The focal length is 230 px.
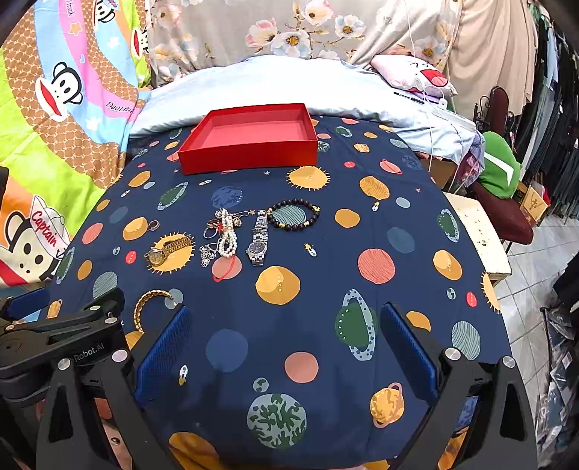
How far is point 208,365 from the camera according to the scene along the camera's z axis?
0.18 metres

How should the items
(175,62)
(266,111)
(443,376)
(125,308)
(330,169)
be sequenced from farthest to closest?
(175,62), (266,111), (330,169), (125,308), (443,376)

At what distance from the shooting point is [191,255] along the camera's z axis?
10.69 inches

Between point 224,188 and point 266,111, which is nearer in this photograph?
point 224,188

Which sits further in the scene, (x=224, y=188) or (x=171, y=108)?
(x=171, y=108)

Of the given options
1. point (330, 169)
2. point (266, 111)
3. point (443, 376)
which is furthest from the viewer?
point (266, 111)

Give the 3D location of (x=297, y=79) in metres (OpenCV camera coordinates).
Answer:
(0.035, -0.647, 0.813)

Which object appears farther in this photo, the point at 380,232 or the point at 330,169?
the point at 330,169

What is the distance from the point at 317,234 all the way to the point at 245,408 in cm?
21.4

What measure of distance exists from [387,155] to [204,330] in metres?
0.45

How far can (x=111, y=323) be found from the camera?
3.20 inches

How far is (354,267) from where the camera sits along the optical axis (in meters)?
0.26

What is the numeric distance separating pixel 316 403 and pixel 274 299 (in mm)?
114

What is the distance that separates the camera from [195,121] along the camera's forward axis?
54.8 centimetres

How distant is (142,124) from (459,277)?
824 mm

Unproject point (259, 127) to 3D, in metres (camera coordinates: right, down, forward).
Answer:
(-0.074, -0.265, 0.525)

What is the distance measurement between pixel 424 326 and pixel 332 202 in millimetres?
208

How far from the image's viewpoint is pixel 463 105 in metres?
0.89

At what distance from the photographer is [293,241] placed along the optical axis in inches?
11.20

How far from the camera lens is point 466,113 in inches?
35.42

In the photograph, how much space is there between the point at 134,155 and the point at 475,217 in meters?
1.24

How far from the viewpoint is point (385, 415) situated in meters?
0.15

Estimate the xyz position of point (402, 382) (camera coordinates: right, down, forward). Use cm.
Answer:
(10.7, 13.8, 16.7)
